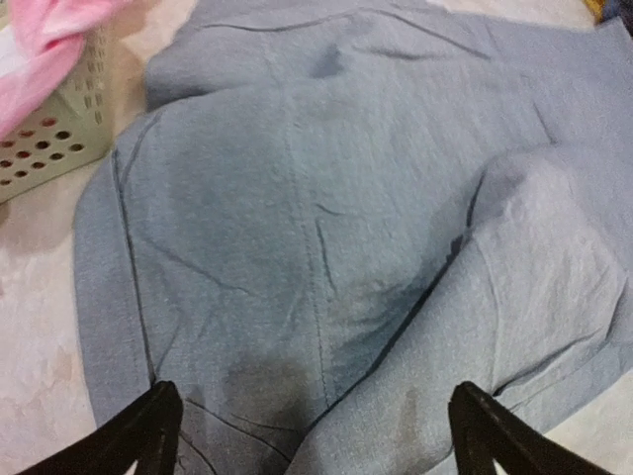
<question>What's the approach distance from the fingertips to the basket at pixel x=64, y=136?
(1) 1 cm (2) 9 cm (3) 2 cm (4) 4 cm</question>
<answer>(2) 9 cm</answer>
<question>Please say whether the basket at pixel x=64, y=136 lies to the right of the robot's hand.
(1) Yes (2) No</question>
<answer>(2) No</answer>
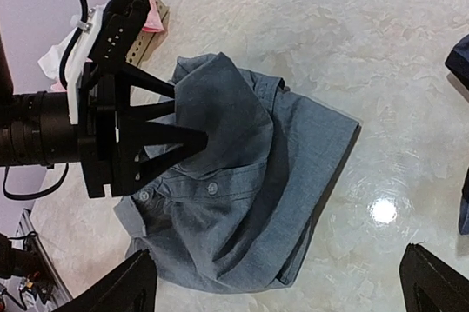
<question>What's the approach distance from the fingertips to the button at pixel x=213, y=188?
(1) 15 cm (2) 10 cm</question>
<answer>(1) 15 cm</answer>
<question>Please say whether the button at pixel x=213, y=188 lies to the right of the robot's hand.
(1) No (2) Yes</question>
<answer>(1) No</answer>
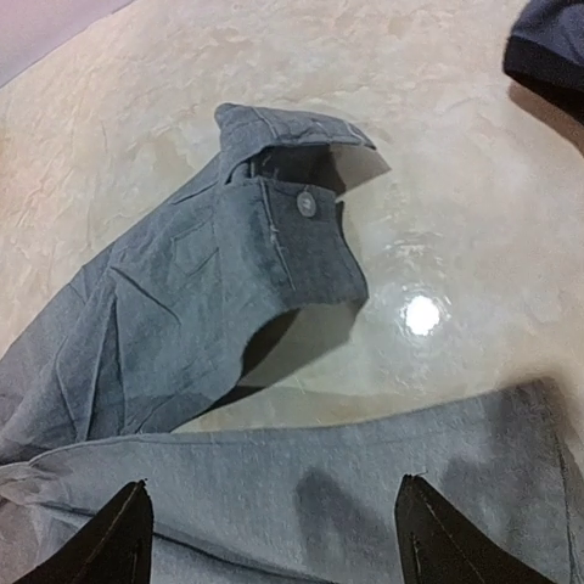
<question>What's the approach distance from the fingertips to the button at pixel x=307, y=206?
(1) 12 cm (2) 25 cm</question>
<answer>(1) 12 cm</answer>
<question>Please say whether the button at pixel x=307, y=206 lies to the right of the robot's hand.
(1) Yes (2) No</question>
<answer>(1) Yes</answer>
